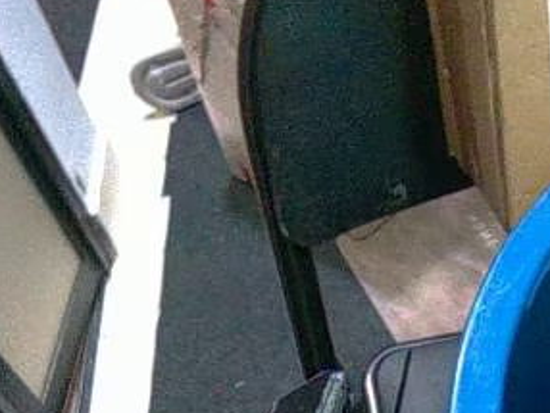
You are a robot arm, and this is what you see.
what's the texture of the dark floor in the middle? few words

dark, speckled, carpet-like

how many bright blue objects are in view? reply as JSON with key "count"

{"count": 1}

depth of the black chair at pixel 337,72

355 mm.

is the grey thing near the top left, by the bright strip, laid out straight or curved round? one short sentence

It's curved round in a loop shape.

